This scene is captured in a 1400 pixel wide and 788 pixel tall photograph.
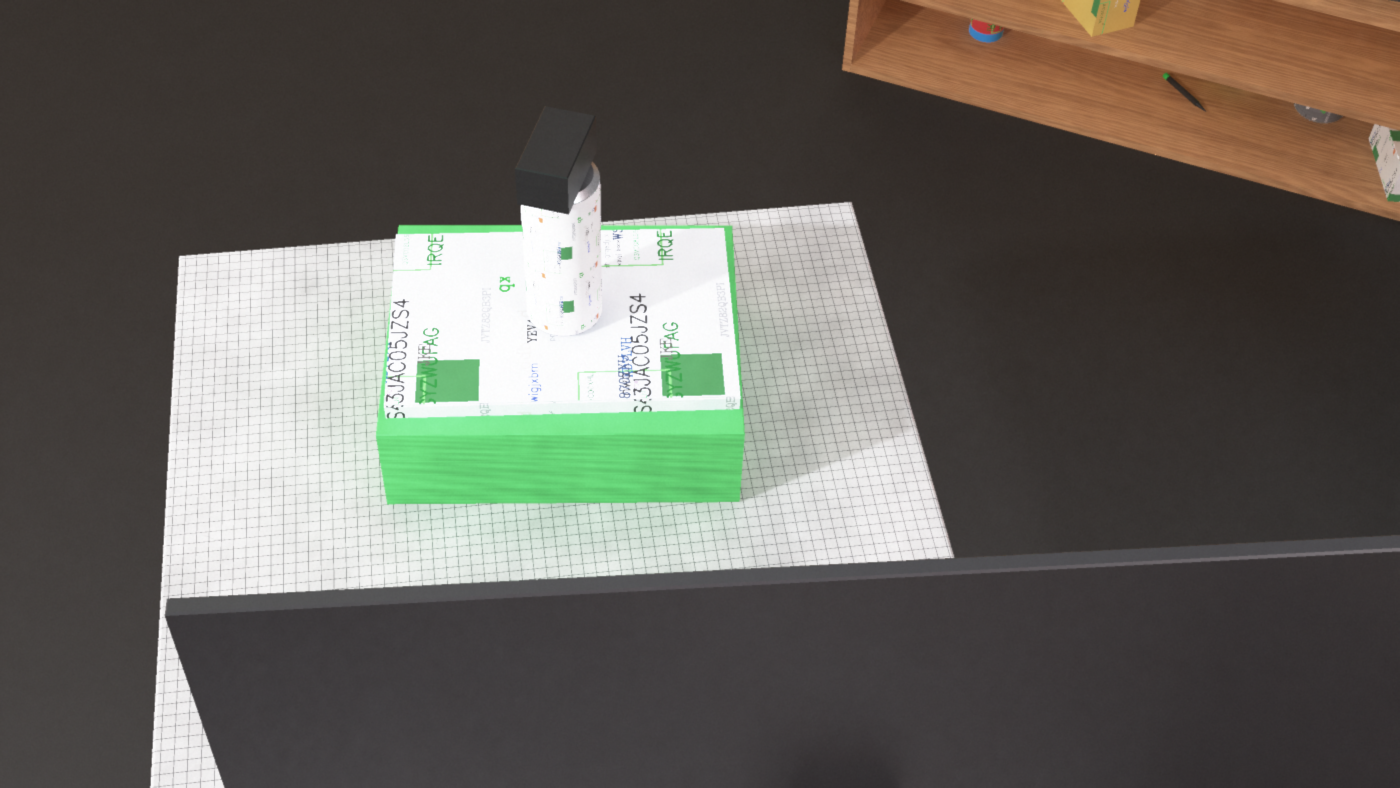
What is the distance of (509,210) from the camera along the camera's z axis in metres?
2.520

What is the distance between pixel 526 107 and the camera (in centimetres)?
266.2

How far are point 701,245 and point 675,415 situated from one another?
155mm

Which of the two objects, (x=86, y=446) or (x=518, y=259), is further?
(x=86, y=446)

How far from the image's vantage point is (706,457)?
4.138 feet

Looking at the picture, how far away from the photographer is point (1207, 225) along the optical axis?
2.543 metres

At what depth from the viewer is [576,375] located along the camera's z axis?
1.255 metres

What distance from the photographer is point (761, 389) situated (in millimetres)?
1373

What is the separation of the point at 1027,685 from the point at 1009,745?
0.168 ft

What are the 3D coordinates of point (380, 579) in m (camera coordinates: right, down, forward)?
(-0.220, 0.128, 1.250)

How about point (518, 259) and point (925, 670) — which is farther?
point (518, 259)

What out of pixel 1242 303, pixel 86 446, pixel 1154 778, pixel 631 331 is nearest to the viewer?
pixel 1154 778

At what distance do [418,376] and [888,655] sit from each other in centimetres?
58.1

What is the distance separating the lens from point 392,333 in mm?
1276

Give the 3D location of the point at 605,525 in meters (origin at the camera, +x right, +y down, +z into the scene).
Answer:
(-0.067, 0.093, 1.285)

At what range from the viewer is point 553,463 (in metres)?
1.261

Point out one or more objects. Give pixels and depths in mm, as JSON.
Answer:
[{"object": "book", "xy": [528, 370], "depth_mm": 1257}]

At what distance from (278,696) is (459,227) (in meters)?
0.675
